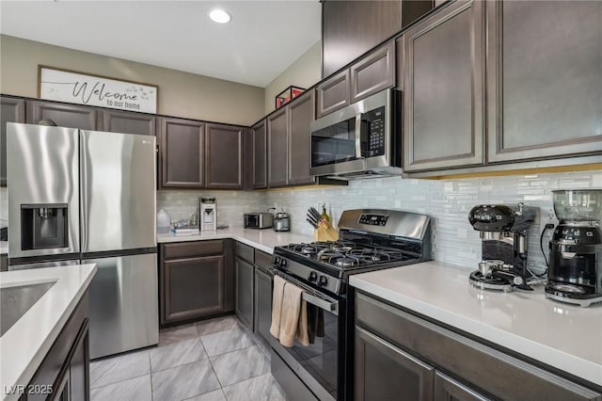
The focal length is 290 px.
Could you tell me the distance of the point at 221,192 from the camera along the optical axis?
3.67 m

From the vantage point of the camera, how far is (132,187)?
241cm

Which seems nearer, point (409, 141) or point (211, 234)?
point (409, 141)

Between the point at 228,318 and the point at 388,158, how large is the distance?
7.90 feet

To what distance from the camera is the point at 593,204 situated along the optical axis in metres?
1.04

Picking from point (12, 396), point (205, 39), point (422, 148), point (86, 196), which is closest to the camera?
point (12, 396)

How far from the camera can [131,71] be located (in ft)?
10.7

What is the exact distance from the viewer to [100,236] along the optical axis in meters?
2.30

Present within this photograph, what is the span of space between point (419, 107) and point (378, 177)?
28.0 inches

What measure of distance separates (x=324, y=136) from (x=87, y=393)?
6.27ft

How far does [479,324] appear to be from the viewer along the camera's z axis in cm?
86

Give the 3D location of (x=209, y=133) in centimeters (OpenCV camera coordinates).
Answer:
(-102, -75, 327)

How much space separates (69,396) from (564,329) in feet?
5.26

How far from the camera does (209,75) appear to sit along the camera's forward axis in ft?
11.9

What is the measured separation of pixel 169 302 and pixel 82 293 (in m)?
1.69

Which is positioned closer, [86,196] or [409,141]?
[409,141]

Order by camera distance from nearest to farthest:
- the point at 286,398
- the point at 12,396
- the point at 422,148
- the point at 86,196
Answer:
the point at 12,396
the point at 422,148
the point at 286,398
the point at 86,196

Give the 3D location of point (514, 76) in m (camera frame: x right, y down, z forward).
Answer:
(0.79, -0.46, 1.08)

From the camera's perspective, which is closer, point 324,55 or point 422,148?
point 422,148

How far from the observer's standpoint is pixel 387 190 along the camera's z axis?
2.05m

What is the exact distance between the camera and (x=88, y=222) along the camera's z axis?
2.26m

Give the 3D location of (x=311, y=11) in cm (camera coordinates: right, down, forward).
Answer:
(9, -156, 242)

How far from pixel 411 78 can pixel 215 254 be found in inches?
92.2
